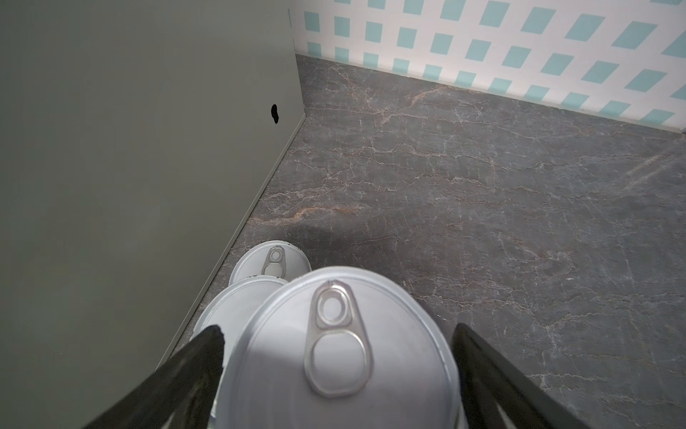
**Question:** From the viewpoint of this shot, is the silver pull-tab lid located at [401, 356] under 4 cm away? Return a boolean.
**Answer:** false

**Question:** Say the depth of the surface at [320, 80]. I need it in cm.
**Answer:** 43.4 cm

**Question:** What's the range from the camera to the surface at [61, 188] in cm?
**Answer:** 12.8 cm

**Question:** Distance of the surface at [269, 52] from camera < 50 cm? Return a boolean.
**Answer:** true

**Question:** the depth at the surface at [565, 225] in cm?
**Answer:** 29.7 cm

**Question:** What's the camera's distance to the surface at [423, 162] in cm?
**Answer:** 34.5 cm

